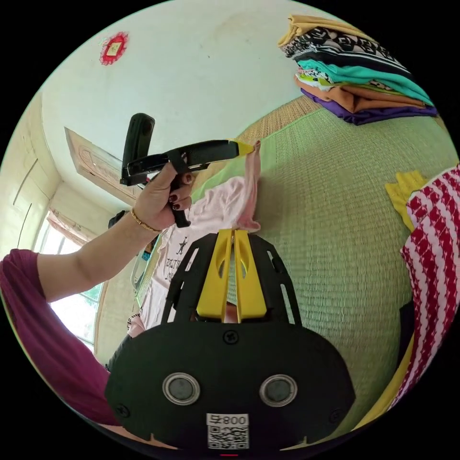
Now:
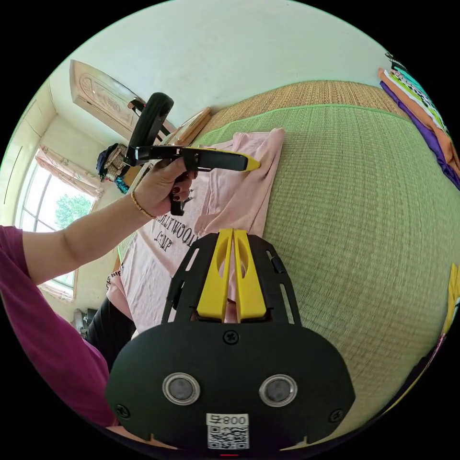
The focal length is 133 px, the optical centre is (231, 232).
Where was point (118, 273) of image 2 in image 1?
[137, 315]
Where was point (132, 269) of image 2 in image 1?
[149, 307]
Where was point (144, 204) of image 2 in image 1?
moved
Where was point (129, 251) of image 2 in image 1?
[147, 295]
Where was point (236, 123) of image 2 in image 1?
[210, 181]
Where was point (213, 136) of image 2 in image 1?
[197, 195]
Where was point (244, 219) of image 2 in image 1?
hidden
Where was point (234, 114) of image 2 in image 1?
[209, 173]
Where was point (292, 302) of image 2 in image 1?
on the gripper
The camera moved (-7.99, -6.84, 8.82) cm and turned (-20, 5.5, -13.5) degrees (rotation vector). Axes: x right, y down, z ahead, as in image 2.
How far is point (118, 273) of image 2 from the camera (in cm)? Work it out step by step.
Match in image 1: (137, 315)
Lens distortion: too large to triangulate
Depth: about 41.7 cm
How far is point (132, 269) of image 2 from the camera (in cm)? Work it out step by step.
Match in image 1: (149, 307)
Lens distortion: too large to triangulate
Depth: about 36.7 cm
